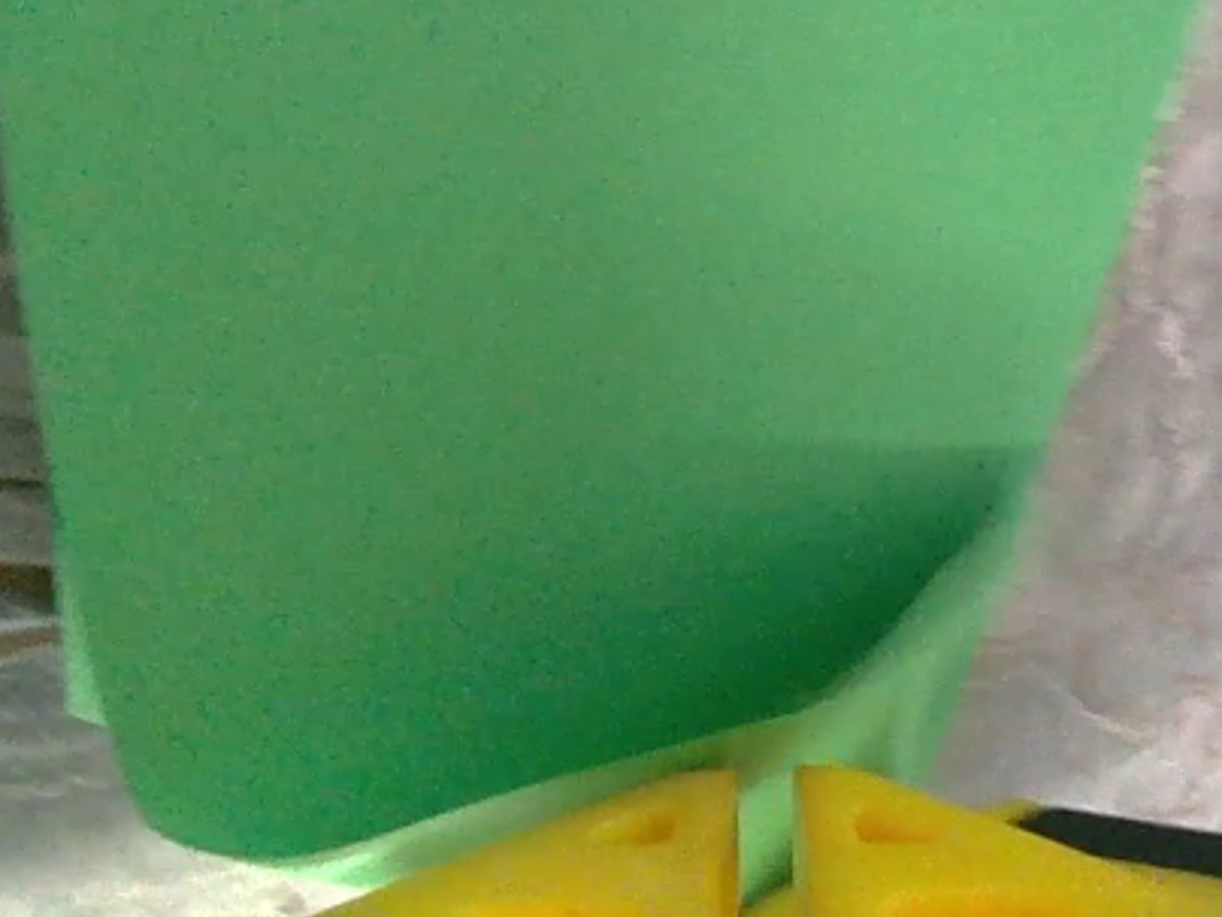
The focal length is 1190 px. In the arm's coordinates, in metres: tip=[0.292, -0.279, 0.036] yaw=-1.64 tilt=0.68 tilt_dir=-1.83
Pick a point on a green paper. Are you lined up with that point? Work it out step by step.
Green paper: at (579, 207)
Where the gripper would land if lowered vertically: (643, 707)
Gap right in the image ~ 0.000 m
Gap up in the image ~ 0.047 m
Image right, in the arm's axes = (cos(yaw), sin(yaw)) = (cos(-1.64), sin(-1.64)) = (-0.069, -0.998)
Image up, in the arm's axes = (-sin(yaw), cos(yaw)) = (0.998, -0.069)
Move = gap right * image right + gap up * image up = 0.000 * (-0.069, -0.998) + 0.047 * (0.998, -0.069) = (0.047, -0.003) m
Goal = tip + move = (0.292, -0.279) + (0.047, -0.003) = (0.339, -0.282) m
Distance to move = sqrt(0.047**2 + (-0.003)**2) = 0.047 m
Lined up (within 0.02 m)? 0.047 >= 0.02, so no
